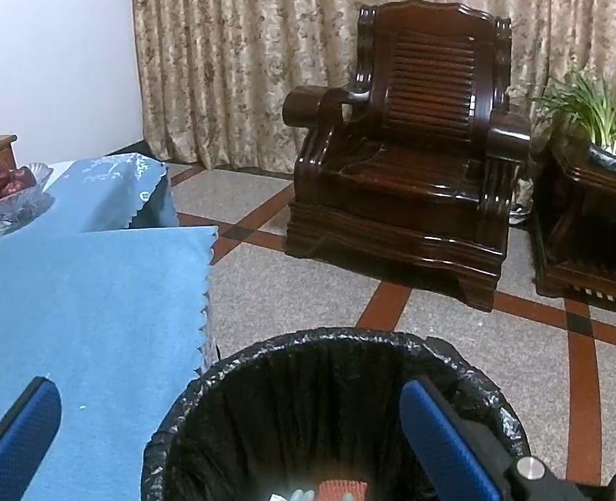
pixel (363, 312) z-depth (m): 1.3
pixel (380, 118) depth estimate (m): 1.8
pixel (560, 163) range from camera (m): 1.3
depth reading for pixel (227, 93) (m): 2.3
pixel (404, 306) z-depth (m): 1.3
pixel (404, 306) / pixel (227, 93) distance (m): 1.7
